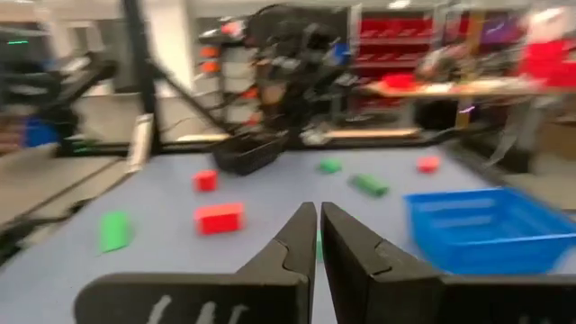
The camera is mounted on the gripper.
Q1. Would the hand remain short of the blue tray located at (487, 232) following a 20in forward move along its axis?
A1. No.

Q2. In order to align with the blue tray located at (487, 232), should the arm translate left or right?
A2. Right.

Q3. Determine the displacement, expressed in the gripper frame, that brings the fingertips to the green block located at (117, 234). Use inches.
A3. Left: 9.5in, down: 6.7in, forward: 9.2in.

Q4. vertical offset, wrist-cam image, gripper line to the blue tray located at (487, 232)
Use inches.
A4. Down: 6.6in.

